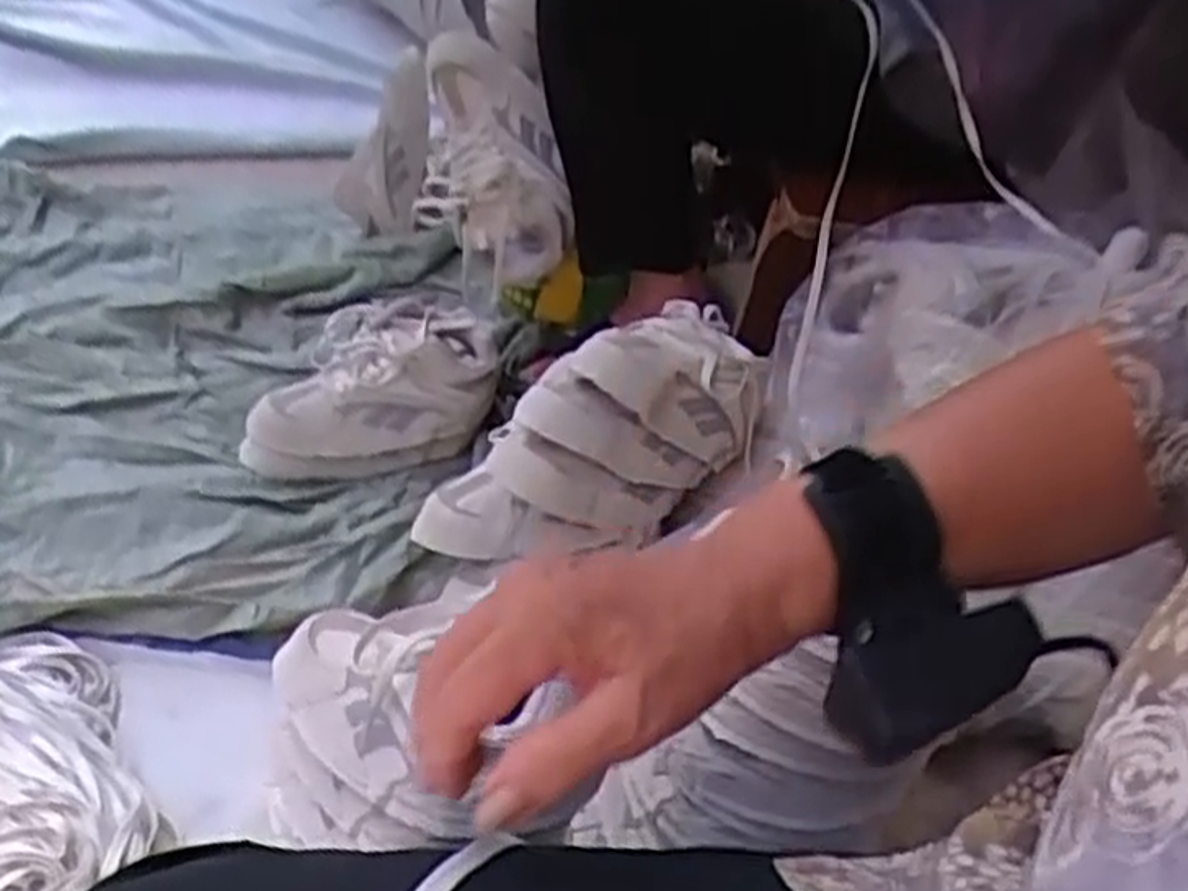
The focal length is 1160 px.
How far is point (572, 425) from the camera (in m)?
0.889
